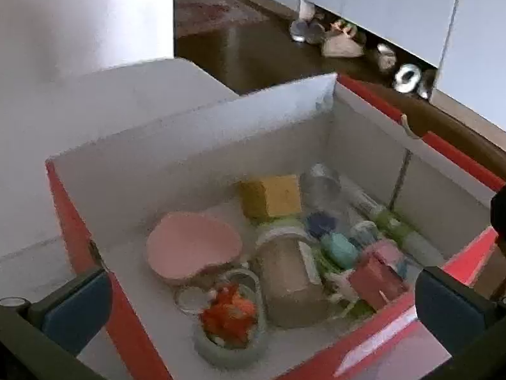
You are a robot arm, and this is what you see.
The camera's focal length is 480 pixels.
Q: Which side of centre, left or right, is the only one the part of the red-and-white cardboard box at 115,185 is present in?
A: Left
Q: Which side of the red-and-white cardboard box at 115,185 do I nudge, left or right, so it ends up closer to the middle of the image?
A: Left
